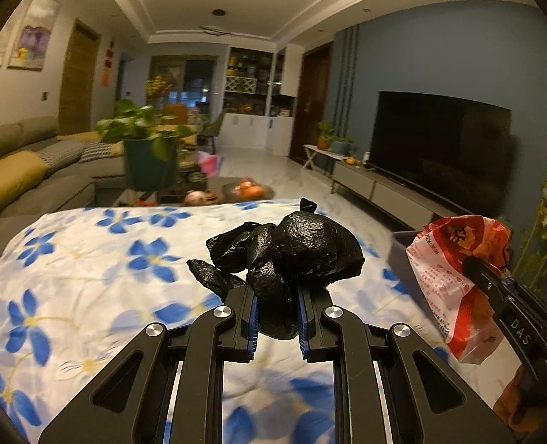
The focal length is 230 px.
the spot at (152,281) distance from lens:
250 mm
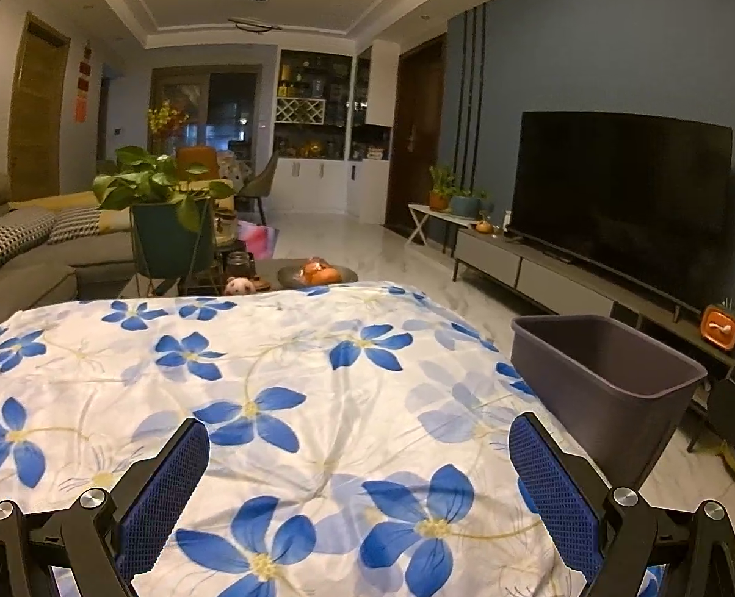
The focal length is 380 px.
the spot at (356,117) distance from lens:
4524 mm
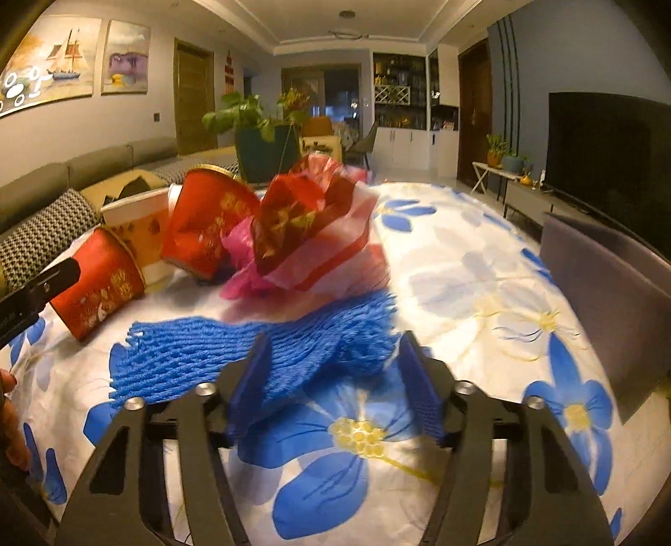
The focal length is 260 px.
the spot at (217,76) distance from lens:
2545 mm
